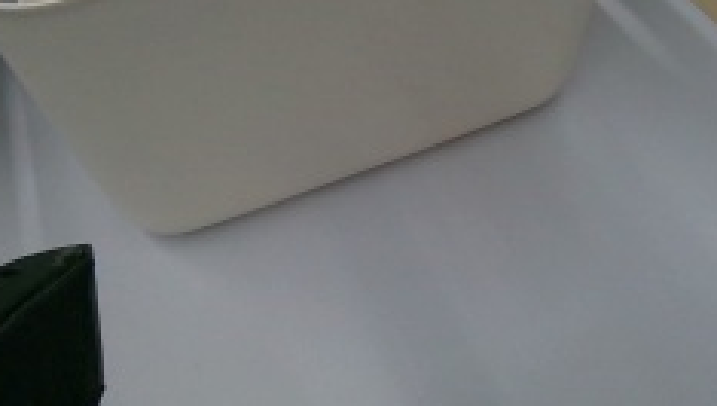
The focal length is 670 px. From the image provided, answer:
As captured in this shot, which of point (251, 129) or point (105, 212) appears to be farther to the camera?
point (105, 212)

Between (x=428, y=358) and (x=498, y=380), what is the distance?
30mm

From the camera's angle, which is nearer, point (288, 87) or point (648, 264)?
point (288, 87)

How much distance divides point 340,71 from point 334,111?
22 millimetres

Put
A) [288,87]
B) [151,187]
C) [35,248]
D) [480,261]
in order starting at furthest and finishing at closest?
[35,248]
[480,261]
[151,187]
[288,87]

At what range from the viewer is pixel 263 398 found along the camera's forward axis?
10.80 inches

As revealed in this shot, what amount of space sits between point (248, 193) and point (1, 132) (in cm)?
17.0

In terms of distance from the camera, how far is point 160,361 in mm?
287

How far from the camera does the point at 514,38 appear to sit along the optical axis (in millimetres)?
291

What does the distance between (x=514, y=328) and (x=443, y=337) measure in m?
0.030

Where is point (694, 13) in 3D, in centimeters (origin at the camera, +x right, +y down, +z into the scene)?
(19.7, -11.1, 39.0)

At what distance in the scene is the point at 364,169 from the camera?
327mm

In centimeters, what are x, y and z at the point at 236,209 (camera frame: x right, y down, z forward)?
(-5.7, 0.3, 31.3)

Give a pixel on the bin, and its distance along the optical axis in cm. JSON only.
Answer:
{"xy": [276, 19], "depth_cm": 23.1}

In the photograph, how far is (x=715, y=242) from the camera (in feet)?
0.992

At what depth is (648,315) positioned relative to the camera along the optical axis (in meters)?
0.284

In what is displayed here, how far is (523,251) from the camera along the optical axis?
306 millimetres

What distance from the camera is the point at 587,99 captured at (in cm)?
35.8
